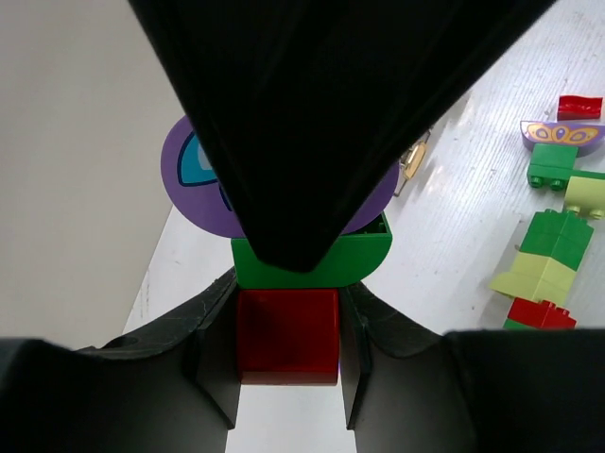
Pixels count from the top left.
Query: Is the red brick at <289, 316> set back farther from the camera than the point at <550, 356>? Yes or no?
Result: yes
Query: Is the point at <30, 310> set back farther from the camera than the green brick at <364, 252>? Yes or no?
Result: yes
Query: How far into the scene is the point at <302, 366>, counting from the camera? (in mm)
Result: approx. 113 mm
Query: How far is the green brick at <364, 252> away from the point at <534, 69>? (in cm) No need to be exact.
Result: approx. 36 cm
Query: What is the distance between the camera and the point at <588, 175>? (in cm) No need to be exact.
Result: approx. 29 cm
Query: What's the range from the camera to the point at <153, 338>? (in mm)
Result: approx. 77 mm
